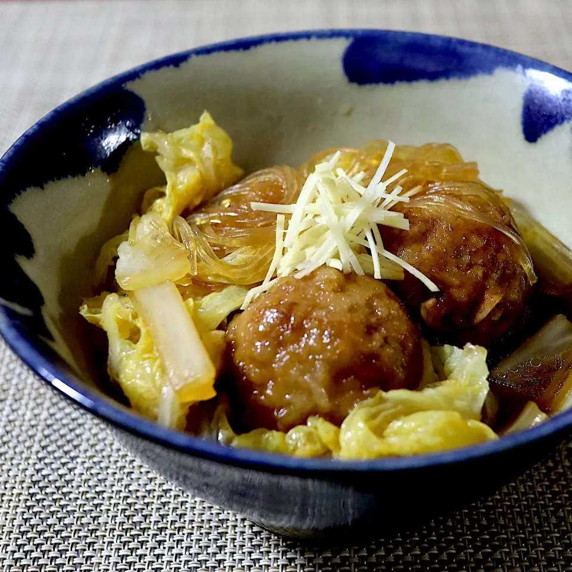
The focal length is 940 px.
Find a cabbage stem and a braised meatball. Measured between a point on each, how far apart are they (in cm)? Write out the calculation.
Cabbage stem: at (177, 341), depth ≈ 25.3 cm
Braised meatball: at (320, 349), depth ≈ 24.6 cm
Difference in the image plane ≈ 3.8 cm
Depth difference = 25.3 − 24.6 = 0.7 cm
Total distance = √(difference in the image plane² + depth difference²) = √(3.8² + 0.7²) = 3.9 cm
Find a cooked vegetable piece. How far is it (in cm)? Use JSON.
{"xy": [388, 418], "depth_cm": 24.0}
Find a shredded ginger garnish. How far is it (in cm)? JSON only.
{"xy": [338, 227], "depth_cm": 26.7}
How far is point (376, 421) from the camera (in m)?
0.24
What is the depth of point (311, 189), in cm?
27.7
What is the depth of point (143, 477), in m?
0.29
